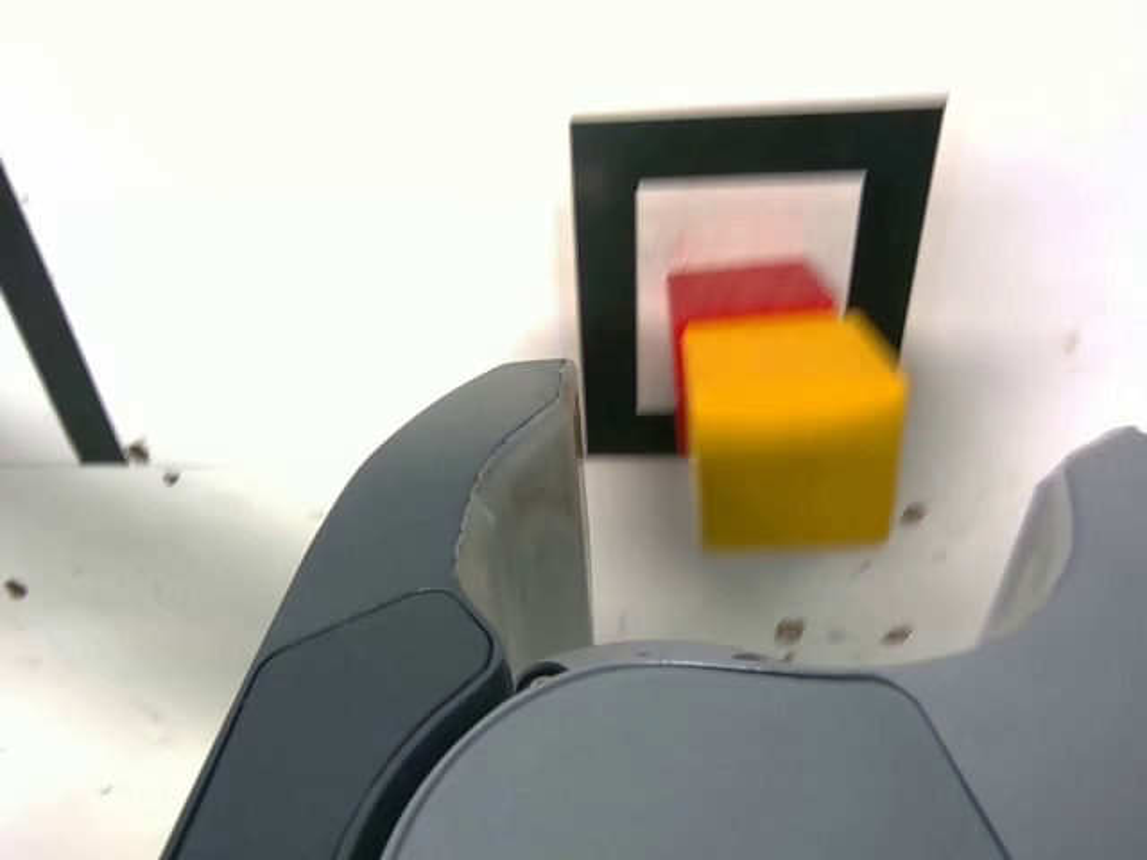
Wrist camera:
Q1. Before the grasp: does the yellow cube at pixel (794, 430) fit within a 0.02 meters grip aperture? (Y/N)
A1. N

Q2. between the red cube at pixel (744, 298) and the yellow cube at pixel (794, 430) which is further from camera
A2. I'd go with the red cube.

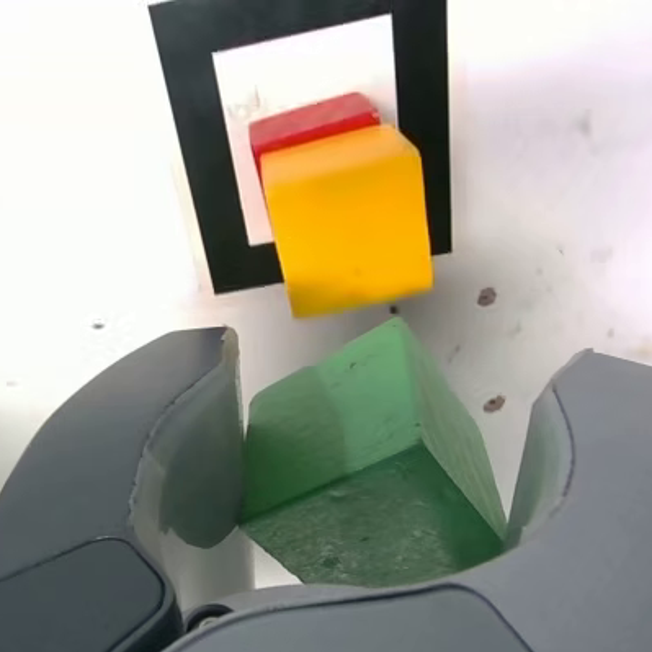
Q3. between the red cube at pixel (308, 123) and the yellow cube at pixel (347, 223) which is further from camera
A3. I'd go with the red cube.

